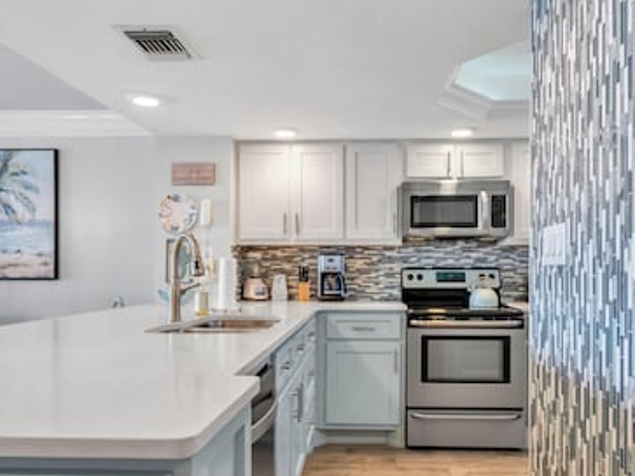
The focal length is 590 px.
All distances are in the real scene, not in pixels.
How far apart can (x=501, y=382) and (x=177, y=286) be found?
2.07 m

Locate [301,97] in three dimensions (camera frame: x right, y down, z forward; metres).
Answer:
(-0.07, -0.74, 3.19)

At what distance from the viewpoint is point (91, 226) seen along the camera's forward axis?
4.88 metres

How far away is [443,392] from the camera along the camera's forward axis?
11.6 ft

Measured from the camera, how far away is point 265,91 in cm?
310

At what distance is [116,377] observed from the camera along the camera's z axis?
4.32 ft

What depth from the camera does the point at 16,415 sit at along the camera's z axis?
3.25 ft

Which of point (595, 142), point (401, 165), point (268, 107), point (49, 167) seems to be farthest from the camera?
point (49, 167)

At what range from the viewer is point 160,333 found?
2238mm

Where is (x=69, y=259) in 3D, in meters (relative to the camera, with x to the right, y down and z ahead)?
(-1.96, 0.19, 4.89)

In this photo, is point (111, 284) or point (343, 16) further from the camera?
point (111, 284)

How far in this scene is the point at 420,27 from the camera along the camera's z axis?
2.24 metres

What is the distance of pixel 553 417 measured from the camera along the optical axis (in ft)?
5.55

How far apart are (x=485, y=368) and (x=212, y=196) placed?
2.14 metres

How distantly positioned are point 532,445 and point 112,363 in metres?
1.35

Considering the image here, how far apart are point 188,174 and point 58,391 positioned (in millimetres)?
3098

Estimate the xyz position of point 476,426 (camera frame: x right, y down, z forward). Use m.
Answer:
(0.98, 1.16, 3.49)

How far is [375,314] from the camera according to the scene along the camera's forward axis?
3.68 m

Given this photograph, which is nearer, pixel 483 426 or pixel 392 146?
pixel 483 426

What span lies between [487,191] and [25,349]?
119 inches

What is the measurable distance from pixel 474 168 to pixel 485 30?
1.89 m

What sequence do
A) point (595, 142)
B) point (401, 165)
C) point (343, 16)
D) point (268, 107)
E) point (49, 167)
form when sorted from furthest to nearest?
point (49, 167)
point (401, 165)
point (268, 107)
point (343, 16)
point (595, 142)

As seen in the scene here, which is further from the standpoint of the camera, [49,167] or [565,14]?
[49,167]
